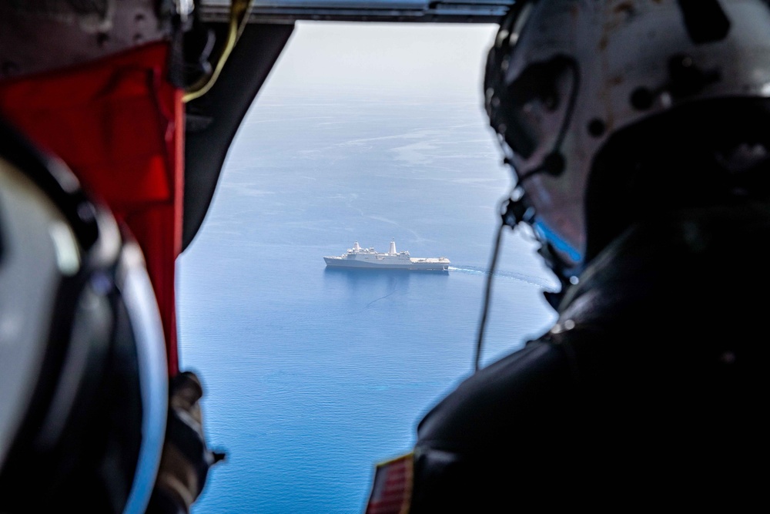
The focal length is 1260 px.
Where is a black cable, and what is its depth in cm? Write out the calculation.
Position in the image: (489, 286)
Opposite edges: (473, 371), (506, 198)
Apparent size = sqrt((506 - 473)^2 + (371 - 198)^2) = 176 px
Actual size ≈ 16.0 cm
Distance from the camera = focal length * actual size / apparent size = 1260 * 16.0 / 176 = 114.5 cm
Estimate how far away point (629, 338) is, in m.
0.786
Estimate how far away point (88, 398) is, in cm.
62.5
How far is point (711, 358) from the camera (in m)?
0.763
